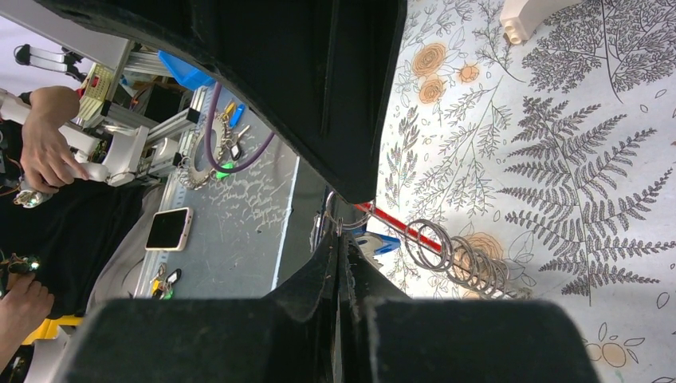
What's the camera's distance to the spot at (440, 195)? 30.7cm
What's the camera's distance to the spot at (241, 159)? 56.6cm
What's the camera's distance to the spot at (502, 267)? 25.5cm
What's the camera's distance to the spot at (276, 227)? 44.8cm
